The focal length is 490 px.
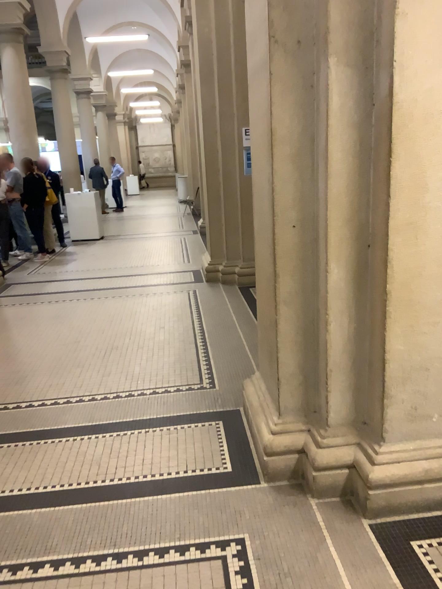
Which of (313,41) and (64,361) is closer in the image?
(313,41)

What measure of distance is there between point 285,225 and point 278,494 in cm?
120

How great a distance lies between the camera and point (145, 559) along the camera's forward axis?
1.90m

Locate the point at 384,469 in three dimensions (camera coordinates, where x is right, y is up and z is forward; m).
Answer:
(0.67, -0.73, 2.04)

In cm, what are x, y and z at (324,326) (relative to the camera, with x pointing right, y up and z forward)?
(45, -15, 216)

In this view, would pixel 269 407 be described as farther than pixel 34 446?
No

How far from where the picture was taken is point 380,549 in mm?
1881

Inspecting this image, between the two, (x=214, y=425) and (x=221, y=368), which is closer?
(x=214, y=425)

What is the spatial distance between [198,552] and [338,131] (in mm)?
1715

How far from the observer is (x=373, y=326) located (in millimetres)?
2027

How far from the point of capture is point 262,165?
85.4 inches

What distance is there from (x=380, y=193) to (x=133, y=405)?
6.77 ft

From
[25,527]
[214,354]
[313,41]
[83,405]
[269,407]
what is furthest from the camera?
[214,354]

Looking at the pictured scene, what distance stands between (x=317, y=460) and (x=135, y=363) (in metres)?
1.96

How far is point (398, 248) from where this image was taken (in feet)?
6.09

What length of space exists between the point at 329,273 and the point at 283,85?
30.8 inches

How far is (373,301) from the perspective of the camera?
6.57 feet

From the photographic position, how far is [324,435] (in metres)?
2.23

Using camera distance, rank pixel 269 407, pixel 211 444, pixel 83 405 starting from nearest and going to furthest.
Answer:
1. pixel 269 407
2. pixel 211 444
3. pixel 83 405

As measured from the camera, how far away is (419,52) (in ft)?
5.57

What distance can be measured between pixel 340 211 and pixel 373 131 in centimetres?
32

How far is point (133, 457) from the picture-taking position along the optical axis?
2559mm

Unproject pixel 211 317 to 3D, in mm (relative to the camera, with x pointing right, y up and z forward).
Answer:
(-98, -240, 4770)
